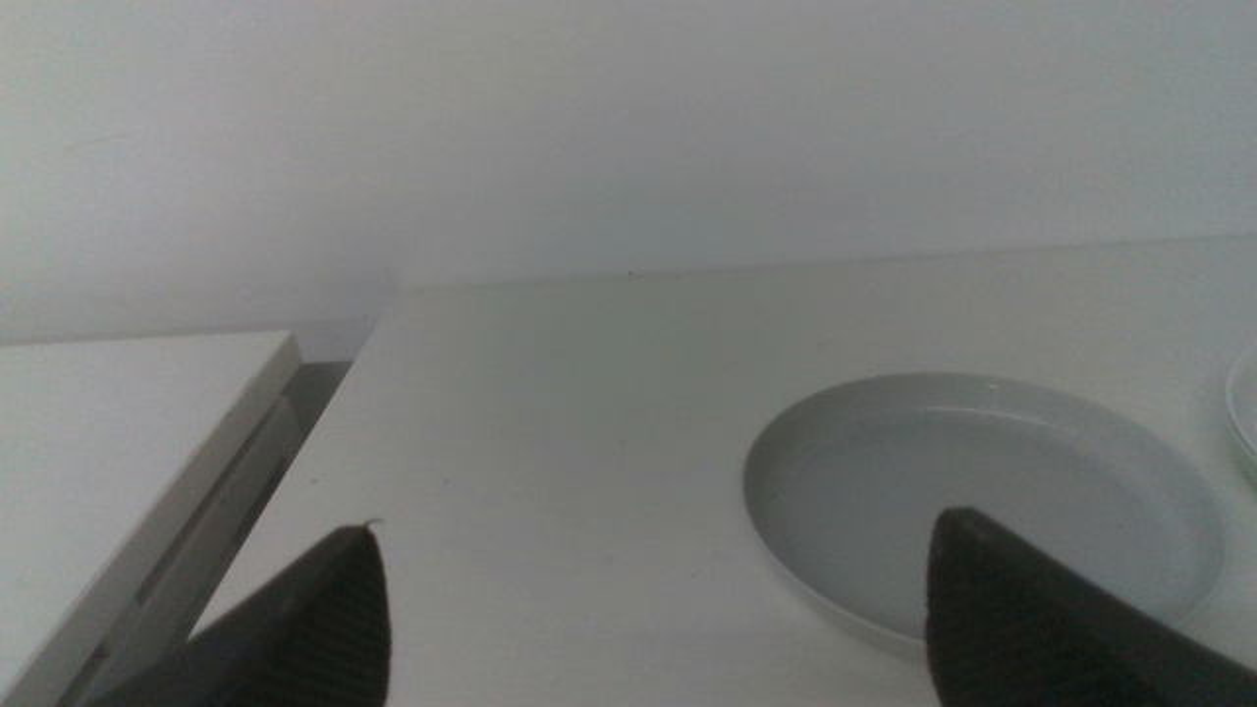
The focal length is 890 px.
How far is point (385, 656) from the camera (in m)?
0.117
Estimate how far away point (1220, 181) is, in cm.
60.1
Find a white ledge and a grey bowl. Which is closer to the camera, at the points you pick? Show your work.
White ledge: pixel (118, 452), depth ≈ 47.9 cm
Grey bowl: pixel (983, 491), depth ≈ 38.6 cm
Depths: 38.6 < 47.9
Answer: grey bowl
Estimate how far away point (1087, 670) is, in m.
0.081
